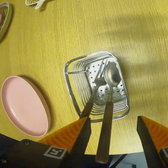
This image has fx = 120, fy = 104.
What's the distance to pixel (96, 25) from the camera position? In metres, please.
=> Approx. 0.247 m.
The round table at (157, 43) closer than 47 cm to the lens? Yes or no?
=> Yes.
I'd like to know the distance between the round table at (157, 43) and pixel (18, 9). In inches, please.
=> Approx. 19.6 in.
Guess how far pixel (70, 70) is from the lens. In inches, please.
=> Approx. 11.2 in.
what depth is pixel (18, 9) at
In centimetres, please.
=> Approx. 34.8 cm.
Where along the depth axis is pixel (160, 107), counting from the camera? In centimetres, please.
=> Approx. 22.1 cm.
